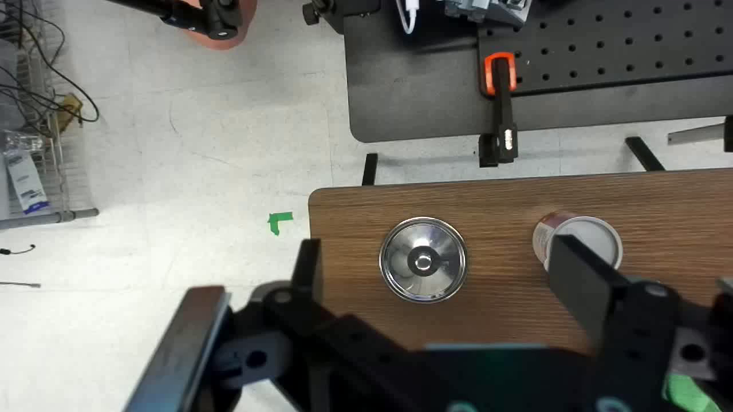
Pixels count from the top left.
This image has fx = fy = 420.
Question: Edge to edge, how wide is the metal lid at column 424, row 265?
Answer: 0.099 m

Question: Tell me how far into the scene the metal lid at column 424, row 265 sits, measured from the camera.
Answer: 0.483 m

